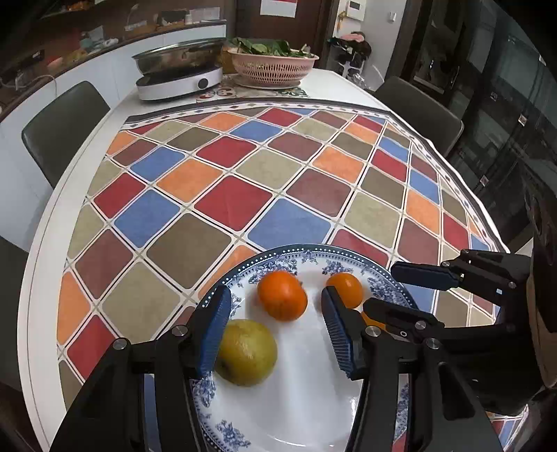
### Does the yellow-green fruit @ (x=246, y=351) or the orange @ (x=282, y=295) sit farther from the camera?
orange

### Please report the distance between the lens and point (x=228, y=338). I need it in centimeters. Number only.
11.6

### camera distance: point (x=265, y=345) less than point (x=300, y=154)? Answer yes or no.
Yes.

### Give me the range from the camera to point (x=376, y=253). I need it in centimeters. Number only.
21.5

### Does the camera see point (x=162, y=90) from a shorter distance than point (x=181, y=263)? Answer yes or no.
No.

### Could you tell me how far apart the yellow-green fruit @ (x=246, y=351) and the orange @ (x=282, y=295) really are (centimeters)? Number only.
4.8

### Give the depth of point (x=217, y=369) relative to the camera. I need it in centimeters. Number only.
11.6

### Give me the direct distance from point (x=376, y=253) to point (x=265, y=345). I need it in centimeters. Number only.
15.7

